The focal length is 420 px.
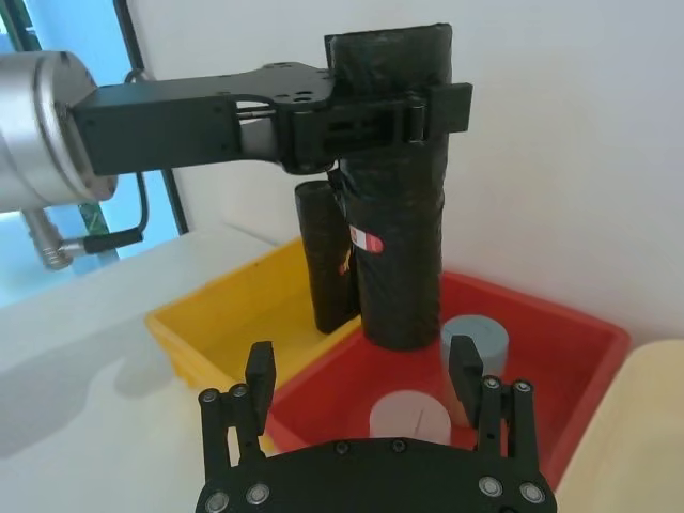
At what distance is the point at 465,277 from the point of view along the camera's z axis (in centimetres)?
43.8

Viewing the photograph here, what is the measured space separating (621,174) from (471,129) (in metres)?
0.134

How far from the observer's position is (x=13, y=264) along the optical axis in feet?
4.833

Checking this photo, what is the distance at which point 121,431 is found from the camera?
0.379 m

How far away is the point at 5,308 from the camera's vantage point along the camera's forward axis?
0.559 metres

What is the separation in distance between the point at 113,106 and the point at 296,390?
229 millimetres

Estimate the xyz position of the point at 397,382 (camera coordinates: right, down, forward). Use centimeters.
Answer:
(4.9, 11.6, 38.8)

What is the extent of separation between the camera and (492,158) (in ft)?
1.313

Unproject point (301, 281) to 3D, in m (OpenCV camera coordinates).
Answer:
(-0.053, 0.031, 0.528)

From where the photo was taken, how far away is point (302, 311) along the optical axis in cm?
49.7

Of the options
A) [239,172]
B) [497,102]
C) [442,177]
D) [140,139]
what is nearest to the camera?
[140,139]

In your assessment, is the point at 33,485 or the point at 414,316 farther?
the point at 33,485

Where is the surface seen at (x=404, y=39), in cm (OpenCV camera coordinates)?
(2.4, -8.7, 16.6)

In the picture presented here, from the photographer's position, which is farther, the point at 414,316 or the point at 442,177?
the point at 414,316

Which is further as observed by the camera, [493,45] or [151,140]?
[493,45]

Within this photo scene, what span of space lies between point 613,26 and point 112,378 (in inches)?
21.12

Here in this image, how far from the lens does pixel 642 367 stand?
0.330m

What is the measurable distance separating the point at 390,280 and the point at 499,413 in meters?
0.104

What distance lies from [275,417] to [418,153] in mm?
215

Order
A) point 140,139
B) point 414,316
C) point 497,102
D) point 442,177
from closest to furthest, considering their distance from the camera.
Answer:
point 140,139, point 442,177, point 414,316, point 497,102

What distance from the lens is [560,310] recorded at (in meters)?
0.380

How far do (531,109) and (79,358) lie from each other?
1.716ft

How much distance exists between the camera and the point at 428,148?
0.187 metres
